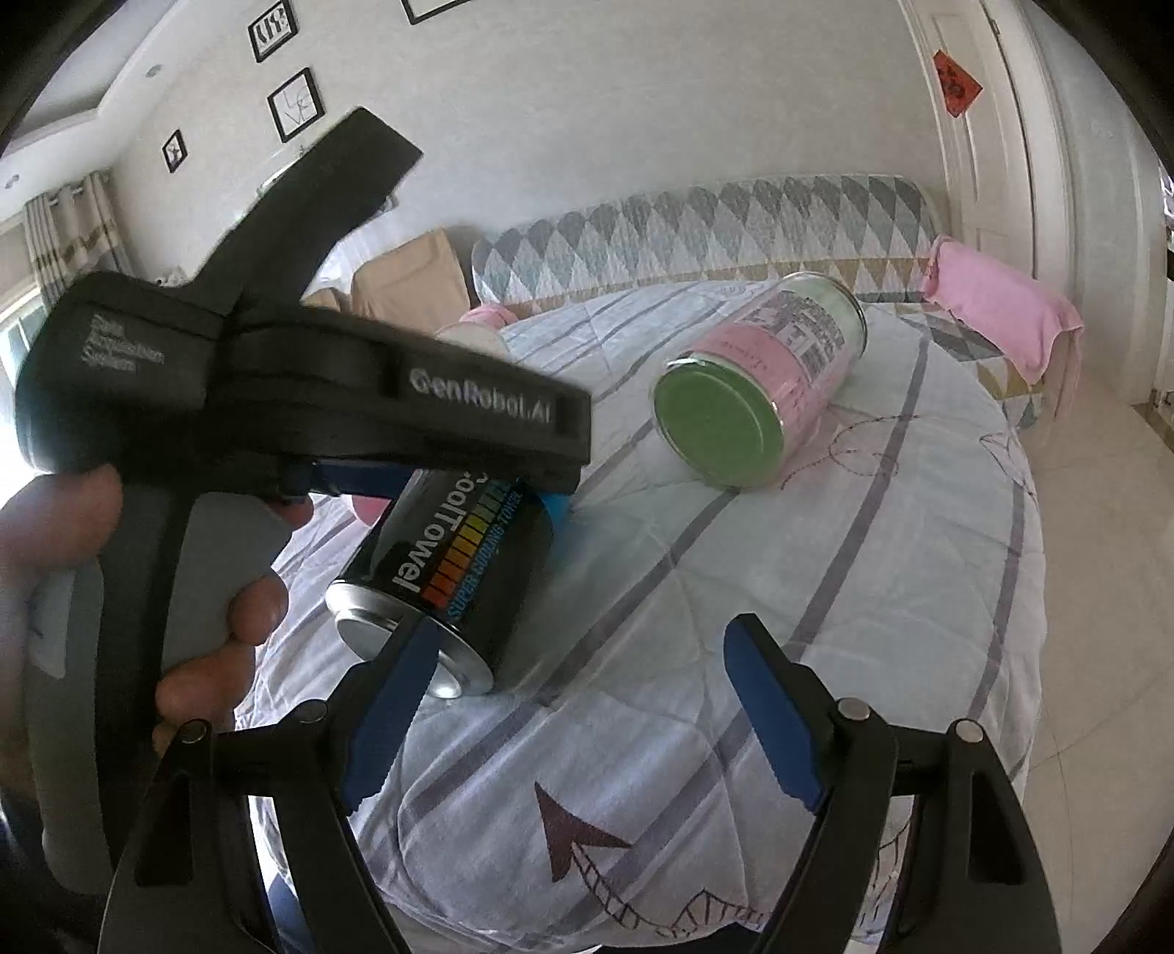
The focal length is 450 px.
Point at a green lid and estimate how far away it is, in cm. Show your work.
Pixel: (715, 415)
Edge pixels: (668, 370), (773, 475)
Span in the image = √((773 - 668)² + (475 - 370)²) = 148 px
Physical span ≈ 5.9 cm
Distance = focal length × physical span / span in the image = 450 × 5.9 / 148 = 17.9 cm
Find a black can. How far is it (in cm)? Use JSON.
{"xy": [454, 555], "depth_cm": 12.9}
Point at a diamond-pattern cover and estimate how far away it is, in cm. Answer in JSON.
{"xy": [862, 230], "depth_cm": 97.7}
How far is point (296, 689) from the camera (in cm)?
16.4
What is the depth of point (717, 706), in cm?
11.8
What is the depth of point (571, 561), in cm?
18.2
